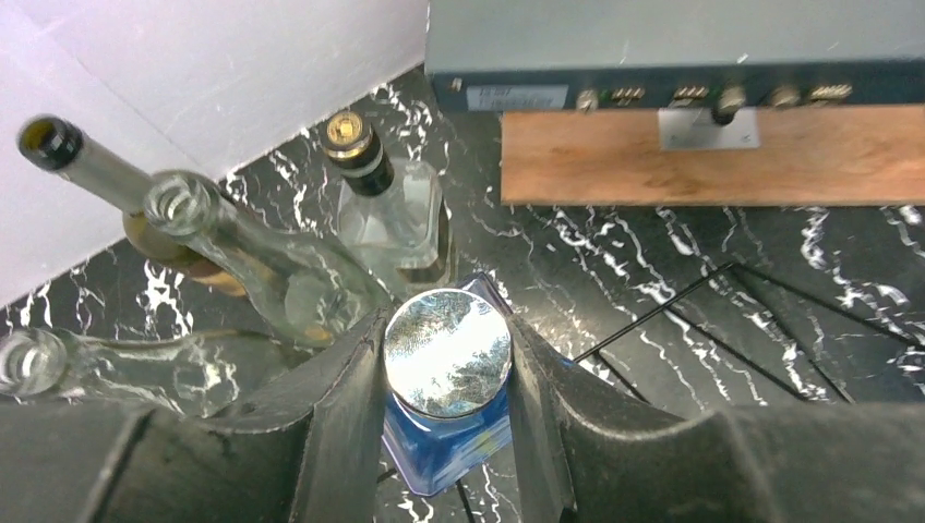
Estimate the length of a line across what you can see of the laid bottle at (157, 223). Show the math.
True size ≈ 20.0 cm
Endpoints: (32, 120), (242, 294)
Size in the image = √((242 − 32)² + (294 − 120)²) = 273 px
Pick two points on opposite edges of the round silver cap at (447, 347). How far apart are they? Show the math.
True size ≈ 3.4 cm
Endpoints: (447, 289), (447, 417)
Size in the image = 417 − 289 = 128 px
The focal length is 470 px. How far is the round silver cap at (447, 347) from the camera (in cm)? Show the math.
Depth = focal length × true size ÷ size in the image = 470 × 3.4 ÷ 128 = 12.5 cm
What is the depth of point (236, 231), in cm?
25.1
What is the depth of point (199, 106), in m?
0.48
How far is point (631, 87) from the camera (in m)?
0.23
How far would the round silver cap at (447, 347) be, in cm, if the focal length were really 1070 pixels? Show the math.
Depth = focal length × true size ÷ size in the image = 1070 × 3.4 ÷ 128 = 28.4 cm
